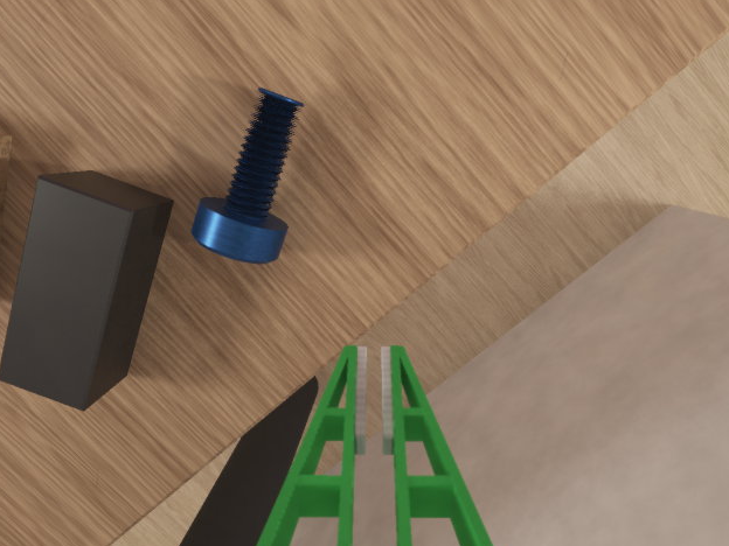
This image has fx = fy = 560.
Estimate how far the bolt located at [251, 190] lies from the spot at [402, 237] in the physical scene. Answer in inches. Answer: Straight line: 2.8 in.
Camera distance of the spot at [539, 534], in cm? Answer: 57.2 cm from the camera.
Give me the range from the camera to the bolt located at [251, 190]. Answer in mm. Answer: I'd say 223 mm.
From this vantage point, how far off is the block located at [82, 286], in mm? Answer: 225 mm from the camera.
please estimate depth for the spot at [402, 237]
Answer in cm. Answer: Maybe 25.0 cm.
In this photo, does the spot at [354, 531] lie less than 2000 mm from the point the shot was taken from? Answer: yes
